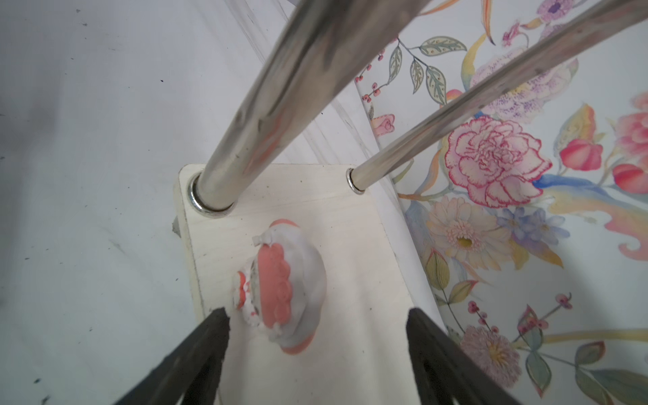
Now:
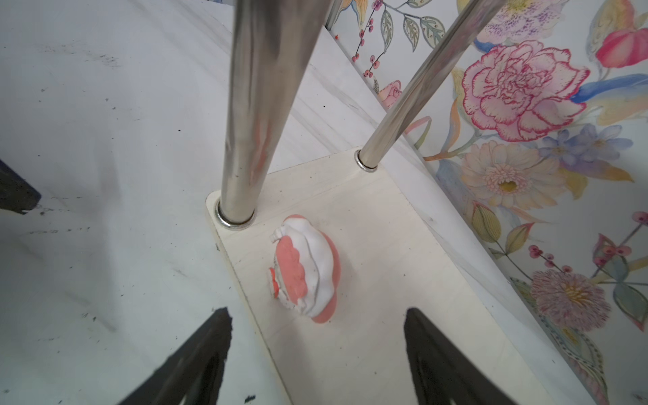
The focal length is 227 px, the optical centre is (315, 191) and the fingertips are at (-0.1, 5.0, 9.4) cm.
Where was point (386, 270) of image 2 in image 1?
[355, 300]
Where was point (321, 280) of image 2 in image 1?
[309, 308]
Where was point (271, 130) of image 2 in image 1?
[293, 121]
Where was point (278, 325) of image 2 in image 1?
[234, 342]
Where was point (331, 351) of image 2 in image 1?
[284, 383]
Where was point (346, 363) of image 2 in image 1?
[299, 400]
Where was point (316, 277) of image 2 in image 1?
[304, 302]
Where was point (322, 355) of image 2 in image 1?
[271, 386]
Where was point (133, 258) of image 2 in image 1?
[57, 213]
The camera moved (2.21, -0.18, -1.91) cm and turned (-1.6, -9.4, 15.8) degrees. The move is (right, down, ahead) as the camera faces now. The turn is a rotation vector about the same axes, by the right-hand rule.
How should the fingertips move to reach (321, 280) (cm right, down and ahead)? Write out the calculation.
Same point in image 1: (309, 308)
Lens distortion: small
With the camera's turn undone = (309, 308) rotated by (1.6, 9.4, -15.8) degrees = (377, 295)
Disparity in x = 377 − 321 = 56 px
Pixels from centre = 377 − 315 = 62 px
Depth = (focal length × move right − pixels from centre × move ahead) ÷ disparity = (227 × 2.21 − 62 × (-1.91)) ÷ 56 = (501.67 − (-118.42)) ÷ 56 = 620.09 ÷ 56 = 11.1 cm
Right of the camera ≈ 0.3 cm
Down from the camera ≈ 4.1 cm
Offset = (right, down, depth) − fingertips = (0.3, 4.1, 11.1) − (-0.1, 5.0, 9.4) = (0.4, -0.9, 1.7) cm
Between the fingers? no
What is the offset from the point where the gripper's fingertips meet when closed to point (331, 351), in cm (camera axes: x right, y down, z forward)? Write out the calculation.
Same point in image 1: (284, 383)
Lens distortion: small
With the camera's turn undone = (284, 383) rotated by (1.6, 9.4, -15.8) degrees = (373, 370)
Disparity in x = 373 − 331 = 42 px
Pixels from centre = 373 − 315 = 58 px
Depth = (focal length × move right − pixels from centre × move ahead) ÷ disparity = (227 × 2.21 − 58 × (-1.91)) ÷ 42 = (501.67 − (-110.78)) ÷ 42 = 612.45 ÷ 42 = 14.6 cm
Right of the camera ≈ 1.0 cm
Down from the camera ≈ 9.7 cm
Offset = (right, down, depth) − fingertips = (1.0, 9.7, 14.6) − (-0.1, 5.0, 9.4) = (1.1, 4.7, 5.2) cm
Between the fingers? no
